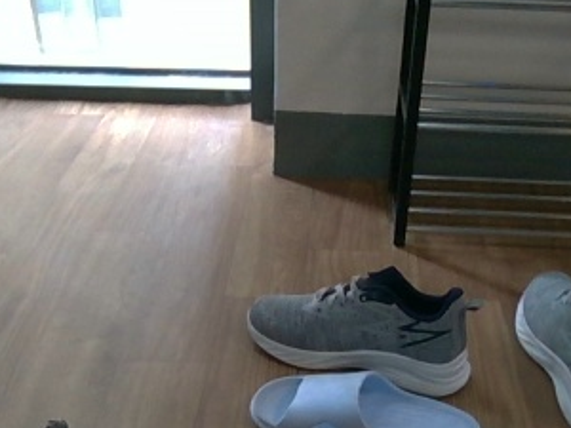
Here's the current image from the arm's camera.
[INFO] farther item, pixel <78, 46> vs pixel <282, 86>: pixel <78, 46>
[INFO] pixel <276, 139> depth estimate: 135 centimeters
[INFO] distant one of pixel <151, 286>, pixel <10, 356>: pixel <151, 286>
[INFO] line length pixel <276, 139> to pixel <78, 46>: 80 centimeters
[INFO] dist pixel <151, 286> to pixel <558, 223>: 65 centimeters
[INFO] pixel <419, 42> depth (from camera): 108 centimeters
